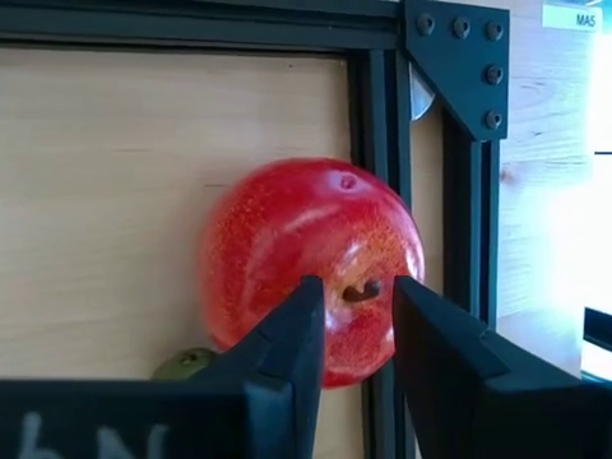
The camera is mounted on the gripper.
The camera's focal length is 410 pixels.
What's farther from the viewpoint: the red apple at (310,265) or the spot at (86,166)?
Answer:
spot at (86,166)
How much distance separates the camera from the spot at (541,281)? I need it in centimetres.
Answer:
25.4
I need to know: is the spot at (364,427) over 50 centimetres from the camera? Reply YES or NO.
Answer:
NO
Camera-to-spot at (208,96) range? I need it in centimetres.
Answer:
16.6
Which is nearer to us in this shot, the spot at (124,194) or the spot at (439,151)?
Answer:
spot at (124,194)
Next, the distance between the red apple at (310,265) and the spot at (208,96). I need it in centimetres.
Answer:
8.7
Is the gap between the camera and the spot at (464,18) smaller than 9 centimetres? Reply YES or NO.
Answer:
NO
